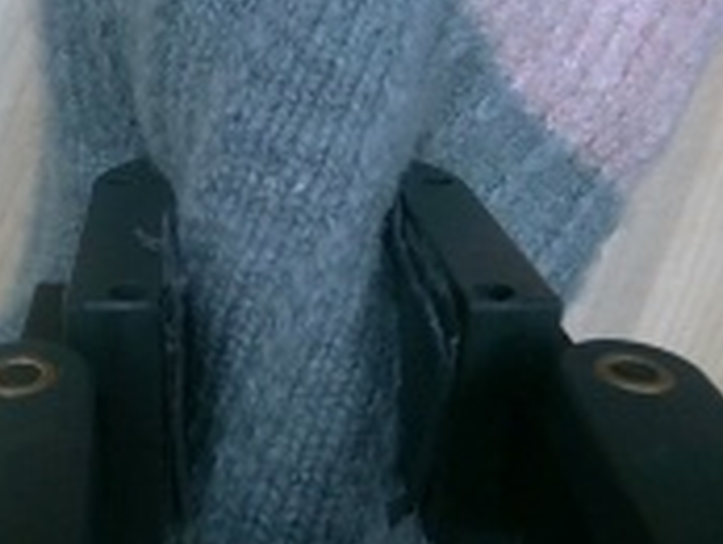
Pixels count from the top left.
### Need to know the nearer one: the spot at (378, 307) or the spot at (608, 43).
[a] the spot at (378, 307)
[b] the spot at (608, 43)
a

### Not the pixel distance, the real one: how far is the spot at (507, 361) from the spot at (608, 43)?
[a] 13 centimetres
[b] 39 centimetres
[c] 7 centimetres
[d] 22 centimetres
c

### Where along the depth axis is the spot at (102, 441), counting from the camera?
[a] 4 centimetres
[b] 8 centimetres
b

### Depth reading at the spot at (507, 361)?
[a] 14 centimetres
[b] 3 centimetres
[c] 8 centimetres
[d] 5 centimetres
c

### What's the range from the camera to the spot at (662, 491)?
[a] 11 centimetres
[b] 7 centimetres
b

